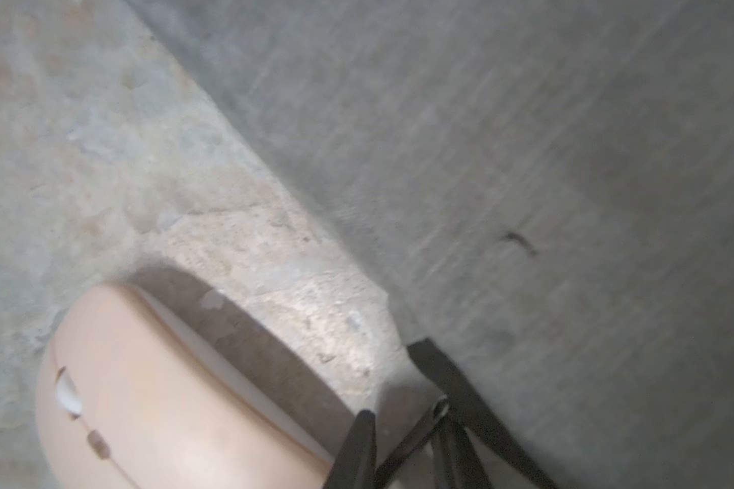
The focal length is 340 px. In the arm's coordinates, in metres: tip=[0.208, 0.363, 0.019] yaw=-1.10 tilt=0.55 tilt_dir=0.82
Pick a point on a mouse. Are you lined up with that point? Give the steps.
Mouse: pixel (169, 407)
Going straight down, the gripper lands at: (414, 406)
Error right in the image ≈ -0.058 m
Error up in the image ≈ 0.005 m
Image right, in the arm's axes = (cos(yaw), sin(yaw)) = (cos(-1.10), sin(-1.10)) = (0.454, -0.891)
Image up, in the arm's axes = (-sin(yaw), cos(yaw)) = (0.891, 0.454)
Move = error right × image right + error up × image up = -0.058 × (0.454, -0.891) + 0.005 × (0.891, 0.454) = (-0.022, 0.054) m
Goal = tip + move = (0.208, 0.363) + (-0.022, 0.054) = (0.186, 0.417) m
Length of the move = √((-0.022)² + 0.054²) = 0.058 m
Lined up (within 0.02 m)? 0.058 ≥ 0.02, so no
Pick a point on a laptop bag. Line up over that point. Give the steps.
Laptop bag: pixel (617, 117)
Going straight down, the gripper lands at: (414, 406)
Error right in the image ≈ 0.046 m
Error up in the image ≈ 0.068 m
Image right, in the arm's axes = (cos(yaw), sin(yaw)) = (cos(-1.10), sin(-1.10)) = (0.454, -0.891)
Image up, in the arm's axes = (-sin(yaw), cos(yaw)) = (0.891, 0.454)
Move = error right × image right + error up × image up = 0.046 × (0.454, -0.891) + 0.068 × (0.891, 0.454) = (0.081, -0.010) m
Goal = tip + move = (0.208, 0.363) + (0.081, -0.010) = (0.289, 0.353) m
Length of the move = √(0.081² + (-0.010)²) = 0.082 m
Already lined up (within 0.02 m)? 0.082 ≥ 0.02, so no
